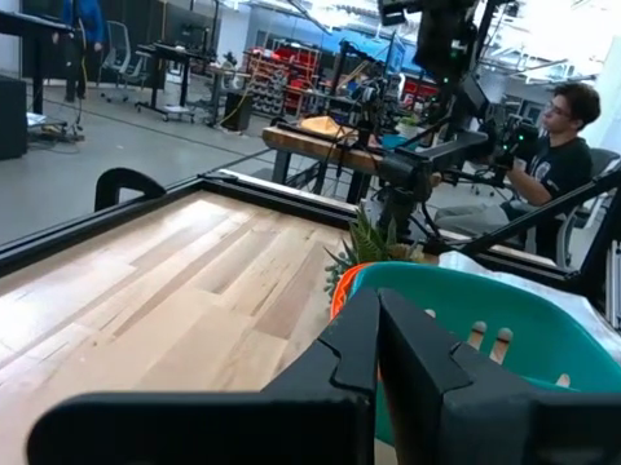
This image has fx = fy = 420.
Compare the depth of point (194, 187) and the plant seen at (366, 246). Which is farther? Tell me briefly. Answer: Point (194, 187), it's more distant.
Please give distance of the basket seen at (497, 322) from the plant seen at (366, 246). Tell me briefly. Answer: Just about 15.0 cm.
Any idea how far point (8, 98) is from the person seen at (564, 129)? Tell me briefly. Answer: Roughly 368.1 cm.
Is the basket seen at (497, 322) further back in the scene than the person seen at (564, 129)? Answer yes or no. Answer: no
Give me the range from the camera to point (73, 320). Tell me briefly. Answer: About 37.9 cm from the camera.
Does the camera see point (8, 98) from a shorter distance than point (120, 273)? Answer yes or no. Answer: no
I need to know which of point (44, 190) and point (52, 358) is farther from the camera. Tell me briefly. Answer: Point (44, 190), I'd say.
